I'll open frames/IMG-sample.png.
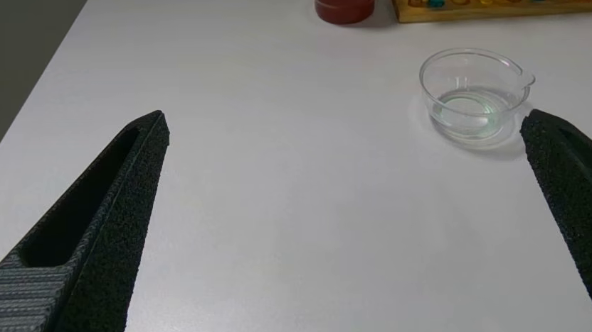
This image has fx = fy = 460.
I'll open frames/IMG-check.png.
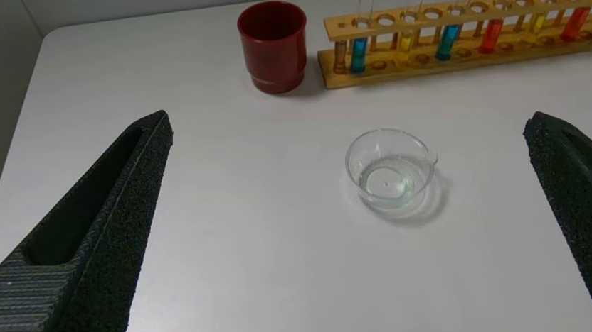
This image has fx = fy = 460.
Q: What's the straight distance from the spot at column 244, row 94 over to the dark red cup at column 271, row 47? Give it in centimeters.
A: 9.0 cm
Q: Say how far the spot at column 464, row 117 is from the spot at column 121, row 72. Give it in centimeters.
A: 45.0 cm
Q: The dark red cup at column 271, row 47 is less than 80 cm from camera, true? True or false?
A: True
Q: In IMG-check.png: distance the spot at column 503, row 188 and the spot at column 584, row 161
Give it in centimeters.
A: 40.8 cm
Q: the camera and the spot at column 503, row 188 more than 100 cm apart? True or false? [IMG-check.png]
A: False
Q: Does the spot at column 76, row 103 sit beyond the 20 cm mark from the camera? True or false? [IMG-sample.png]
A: True
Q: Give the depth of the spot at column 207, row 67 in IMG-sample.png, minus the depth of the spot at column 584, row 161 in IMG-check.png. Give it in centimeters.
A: 37.8 cm
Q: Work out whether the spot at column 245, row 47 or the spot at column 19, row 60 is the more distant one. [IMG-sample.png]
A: The spot at column 19, row 60
